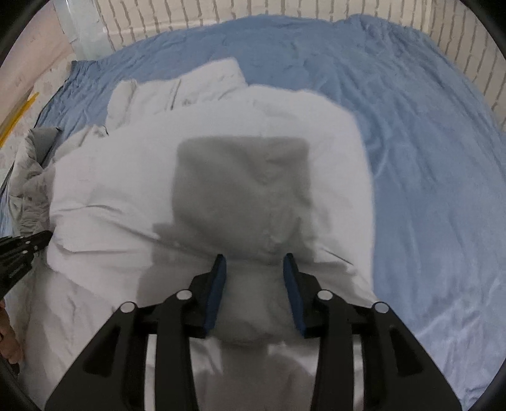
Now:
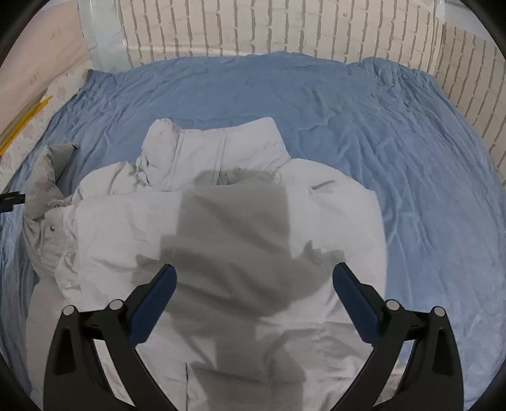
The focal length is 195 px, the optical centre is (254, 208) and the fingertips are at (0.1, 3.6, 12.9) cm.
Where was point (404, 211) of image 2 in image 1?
[397, 142]
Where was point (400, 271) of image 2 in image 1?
[398, 207]
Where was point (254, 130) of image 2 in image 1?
[211, 68]
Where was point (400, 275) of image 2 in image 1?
[397, 213]
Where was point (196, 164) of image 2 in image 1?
[148, 107]
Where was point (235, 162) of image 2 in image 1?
[186, 96]
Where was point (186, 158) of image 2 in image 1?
[140, 104]
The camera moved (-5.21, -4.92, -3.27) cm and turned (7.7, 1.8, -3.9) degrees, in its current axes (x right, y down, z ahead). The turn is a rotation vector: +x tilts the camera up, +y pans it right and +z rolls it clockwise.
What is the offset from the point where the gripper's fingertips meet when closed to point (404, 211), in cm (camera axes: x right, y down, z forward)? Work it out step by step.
Match in image 1: (397, 142)
Lens distortion: too large to triangulate
Depth by eye ≈ 23.0 cm
Right of the camera ≈ 22.9 cm
Down from the camera ≈ 0.4 cm
Offset = (right, down, depth) - fingertips = (22.9, 0.4, 23.0) - (0.1, 3.6, 12.9) = (22.8, -3.2, 10.1) cm
Would closing now pinch that exact spot? no
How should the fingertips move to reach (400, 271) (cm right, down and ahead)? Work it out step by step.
Match in image 1: (398, 207)
Lens distortion: too large to triangulate
Depth by eye ≈ 18.4 cm
Right of the camera ≈ 18.5 cm
Down from the camera ≈ 7.9 cm
Offset = (right, down, depth) - fingertips = (18.5, 7.9, 18.4) - (0.1, 3.6, 12.9) = (18.4, 4.3, 5.5) cm
Would closing now pinch that exact spot? no
